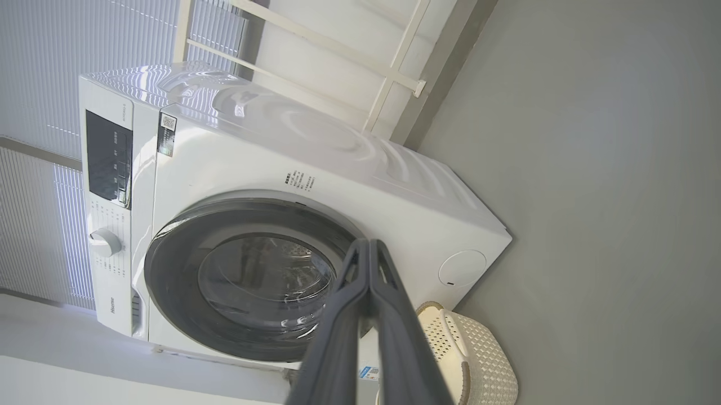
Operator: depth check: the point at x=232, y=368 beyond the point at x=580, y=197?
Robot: yep
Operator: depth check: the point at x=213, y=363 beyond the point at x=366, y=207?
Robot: yep
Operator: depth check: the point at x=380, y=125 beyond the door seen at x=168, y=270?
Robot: yep
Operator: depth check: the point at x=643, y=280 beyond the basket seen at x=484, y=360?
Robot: nope
